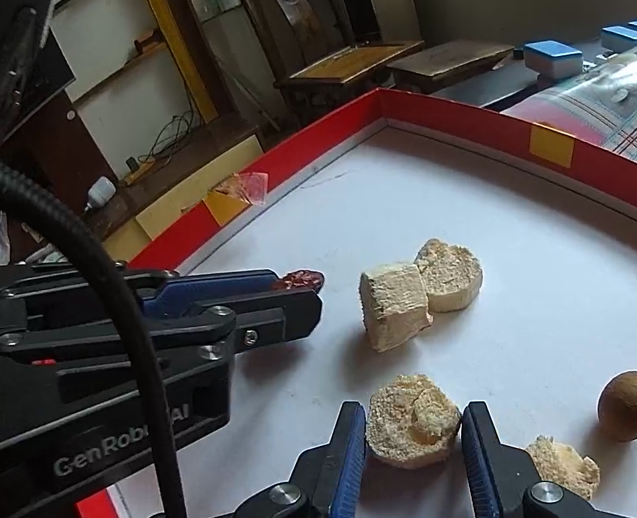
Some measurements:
Operator: Not the pixel distance, the real one: how far is the point at (164,30) from the pale chunk at (412,429)? Roughly is fine.
Robot: 191 centimeters
Operator: Say whether the pale chunk at (412,429) is located less than 5 centimeters from the camera that shot this. Write 1 for yes and 0 for no.
Robot: 0
Operator: Say whether the point at (343,155) sits closer to the lens than the point at (366,76) does. Write 1 for yes and 0 for no.
Robot: 1
Operator: Assess if the point at (164,30) is at a larger distance from the camera than the point at (513,361). Write 1 for yes and 0 for no.
Robot: 1
Operator: Give the 3D distance separating the point at (119,86) and the point at (366,76). Roughly is fine.
Robot: 116 centimeters
Operator: I want to know how far the point at (543,165) is from the point at (458,351). Roughly is fine.
Robot: 11 centimeters
Operator: Quick check: how far is the point at (343,155) from the point at (513,361)? Roughly is fine.
Robot: 18 centimeters
Operator: Give the depth of the point at (458,351) relative to the camera. Roughly is fine.
Robot: 14 centimeters
